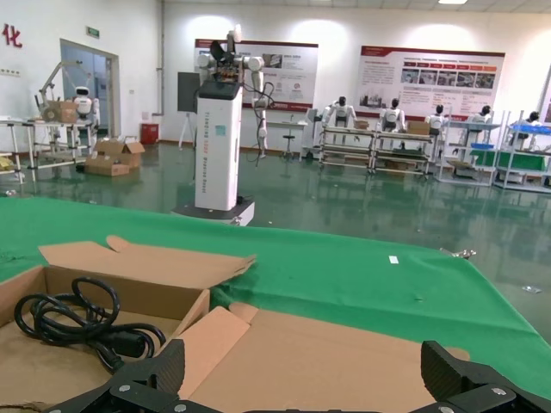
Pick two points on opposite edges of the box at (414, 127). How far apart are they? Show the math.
Actual size ≈ 37.2 cm
Endpoints: (407, 127), (428, 129)
Size in the image = sqrt((428 - 407)^2 + (129 - 127)^2) = 21 px
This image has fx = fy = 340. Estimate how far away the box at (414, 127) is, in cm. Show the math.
Distance = focal length * actual size / size in the image = 340 * 37.2 / 21 = 602.3 cm
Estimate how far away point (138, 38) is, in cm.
631.2
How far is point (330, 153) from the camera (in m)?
6.403
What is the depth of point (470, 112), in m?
6.334
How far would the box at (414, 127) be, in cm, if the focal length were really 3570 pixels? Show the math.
Distance = focal length * actual size / size in the image = 3570 * 37.2 / 21 = 6324.0 cm
